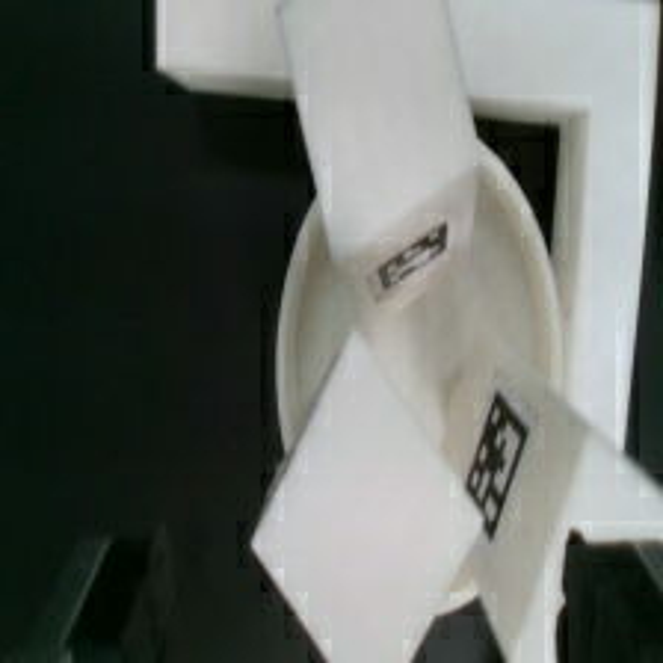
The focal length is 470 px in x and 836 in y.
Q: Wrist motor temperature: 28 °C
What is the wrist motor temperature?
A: The wrist motor temperature is 28 °C.
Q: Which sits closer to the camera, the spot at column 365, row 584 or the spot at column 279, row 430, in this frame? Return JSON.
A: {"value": "spot at column 365, row 584"}
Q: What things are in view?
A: Three white blocks, a round white rimmed piece, a white frame and dark gripper fingers are in view.
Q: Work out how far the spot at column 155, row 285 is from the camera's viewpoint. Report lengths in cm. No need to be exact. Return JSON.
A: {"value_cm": 21}
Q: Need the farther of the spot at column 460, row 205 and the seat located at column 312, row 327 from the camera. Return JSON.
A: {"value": "seat located at column 312, row 327"}
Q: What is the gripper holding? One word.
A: Nothing
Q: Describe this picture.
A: White blocks, two with black-and-white tags showing, sit over a round white rimmed piece next to a white frame on a dark surface.
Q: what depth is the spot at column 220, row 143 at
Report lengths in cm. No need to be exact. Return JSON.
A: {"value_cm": 20}
